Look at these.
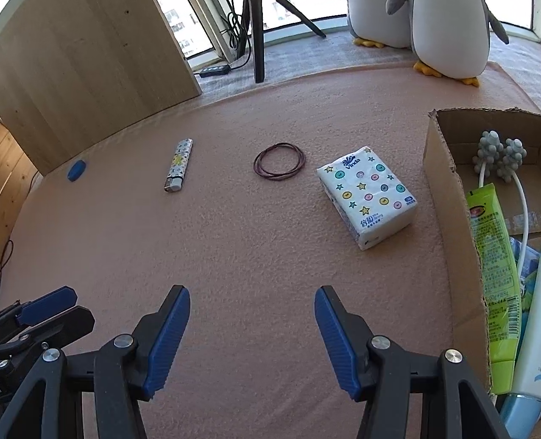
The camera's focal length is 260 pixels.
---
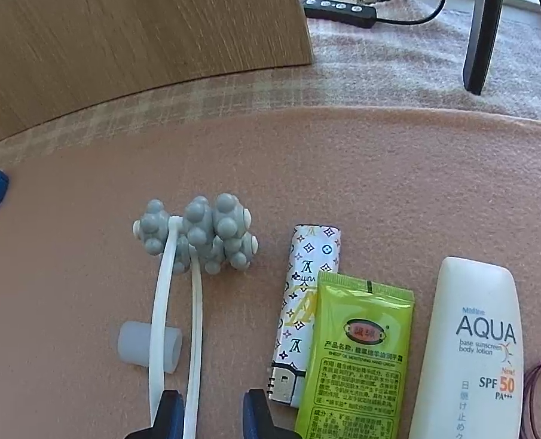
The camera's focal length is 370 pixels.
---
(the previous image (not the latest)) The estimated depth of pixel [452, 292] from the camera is 14.9 centimeters.
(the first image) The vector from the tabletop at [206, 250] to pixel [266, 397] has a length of 14.2 centimeters.
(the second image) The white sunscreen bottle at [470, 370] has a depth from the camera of 11.3 centimeters.
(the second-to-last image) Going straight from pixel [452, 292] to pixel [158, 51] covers 50.3 centimeters.
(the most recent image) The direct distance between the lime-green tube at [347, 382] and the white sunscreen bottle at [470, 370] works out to 4.9 centimeters.
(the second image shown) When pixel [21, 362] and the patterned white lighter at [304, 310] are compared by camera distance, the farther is pixel [21, 362].
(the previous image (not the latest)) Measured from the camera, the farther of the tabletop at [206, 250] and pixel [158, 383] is the tabletop at [206, 250].
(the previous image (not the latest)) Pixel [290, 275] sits 20.5 centimeters from the camera.
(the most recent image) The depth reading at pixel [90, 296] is 19.5 centimeters.
